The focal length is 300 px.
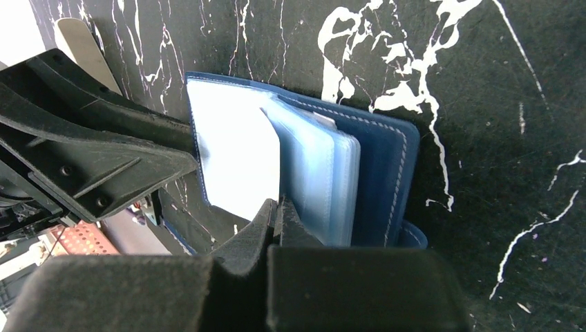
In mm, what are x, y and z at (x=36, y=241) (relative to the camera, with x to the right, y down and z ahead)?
(-1049, 297, 1210)

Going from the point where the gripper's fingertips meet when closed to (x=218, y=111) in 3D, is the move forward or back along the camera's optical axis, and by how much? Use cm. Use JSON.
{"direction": "forward", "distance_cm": 3.3}

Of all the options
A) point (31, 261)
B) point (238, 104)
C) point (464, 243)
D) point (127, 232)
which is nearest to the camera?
point (464, 243)

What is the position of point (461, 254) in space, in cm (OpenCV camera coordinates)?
(6.7, 3.4, 11.9)

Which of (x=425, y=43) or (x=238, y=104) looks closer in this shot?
(x=425, y=43)

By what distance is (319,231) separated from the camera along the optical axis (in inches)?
5.34

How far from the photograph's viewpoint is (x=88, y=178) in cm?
19.2

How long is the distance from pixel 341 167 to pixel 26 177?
0.194m

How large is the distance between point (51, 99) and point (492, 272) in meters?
0.263

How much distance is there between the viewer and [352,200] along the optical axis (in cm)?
12.6

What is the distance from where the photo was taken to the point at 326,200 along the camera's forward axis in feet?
0.423

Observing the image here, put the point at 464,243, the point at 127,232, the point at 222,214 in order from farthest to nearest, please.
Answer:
the point at 127,232
the point at 222,214
the point at 464,243

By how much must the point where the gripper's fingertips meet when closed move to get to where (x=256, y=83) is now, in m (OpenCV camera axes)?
(-0.012, -0.064, 0.013)

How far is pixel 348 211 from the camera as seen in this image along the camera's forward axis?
0.128 metres

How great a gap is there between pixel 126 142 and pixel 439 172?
167 millimetres

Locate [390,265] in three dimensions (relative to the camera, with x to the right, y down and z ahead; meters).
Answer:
(0.010, 0.011, 0.032)

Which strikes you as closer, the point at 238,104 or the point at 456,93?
the point at 456,93

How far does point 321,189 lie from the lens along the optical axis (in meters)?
0.129

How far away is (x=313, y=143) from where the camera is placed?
0.127 m

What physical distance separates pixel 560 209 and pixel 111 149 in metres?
0.212

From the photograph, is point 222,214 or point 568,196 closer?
point 568,196

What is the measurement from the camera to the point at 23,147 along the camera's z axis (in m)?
0.170

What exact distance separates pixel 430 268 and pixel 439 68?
0.290 feet

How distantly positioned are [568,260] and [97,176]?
0.237 m

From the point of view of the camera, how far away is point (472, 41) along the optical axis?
9.1 centimetres

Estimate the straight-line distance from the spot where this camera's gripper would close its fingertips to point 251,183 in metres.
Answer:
0.034

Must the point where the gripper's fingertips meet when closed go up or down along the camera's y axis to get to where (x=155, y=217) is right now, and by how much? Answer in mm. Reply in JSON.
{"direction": "down", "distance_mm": 45}
